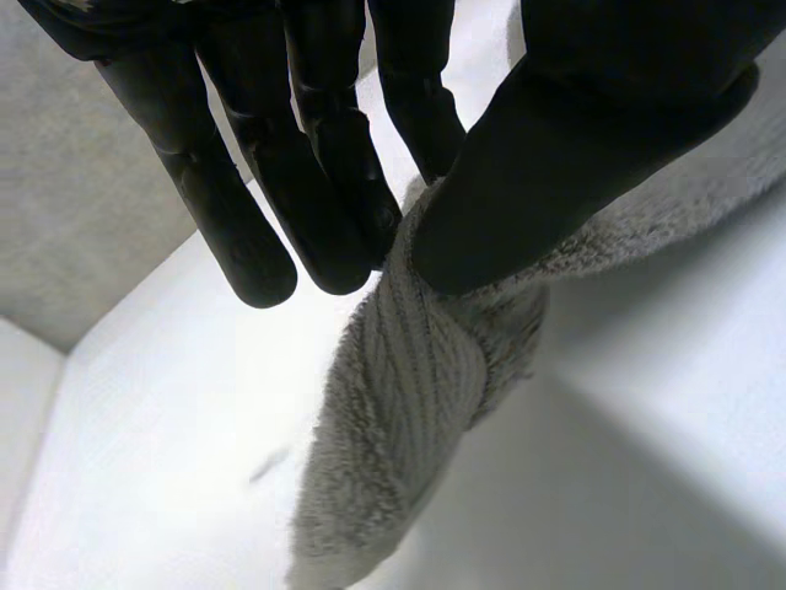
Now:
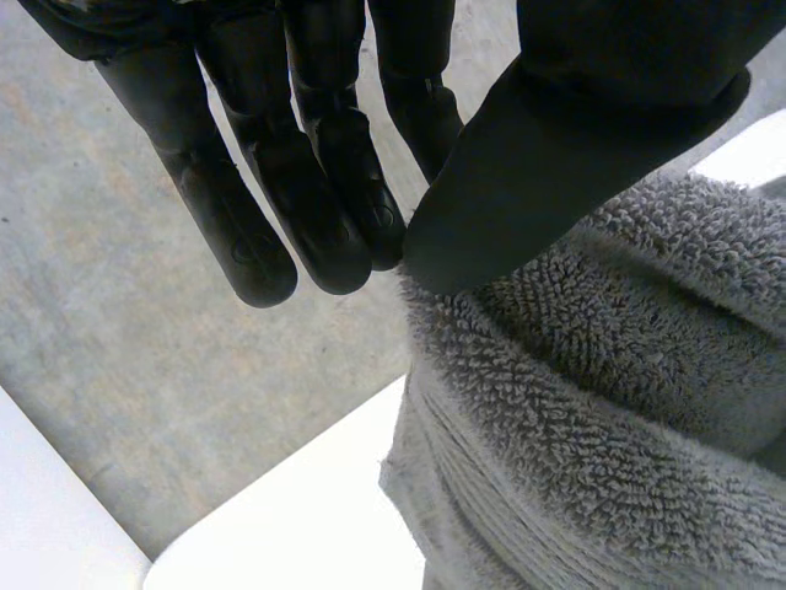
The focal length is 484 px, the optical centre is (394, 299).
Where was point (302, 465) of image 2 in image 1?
[187, 253]
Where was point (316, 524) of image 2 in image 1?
[203, 287]
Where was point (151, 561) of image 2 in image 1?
[65, 355]
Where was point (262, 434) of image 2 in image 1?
[142, 233]
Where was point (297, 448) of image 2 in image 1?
[181, 242]
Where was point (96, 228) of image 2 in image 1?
out of view
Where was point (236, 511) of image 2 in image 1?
[134, 301]
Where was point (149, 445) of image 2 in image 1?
[27, 257]
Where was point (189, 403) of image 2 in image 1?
[57, 211]
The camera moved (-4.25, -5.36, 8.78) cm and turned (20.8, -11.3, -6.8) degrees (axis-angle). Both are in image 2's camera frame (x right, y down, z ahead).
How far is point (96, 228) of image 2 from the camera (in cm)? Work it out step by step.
Match in image 1: out of view, so can't triangulate
Depth by eye ~ 62.6 cm
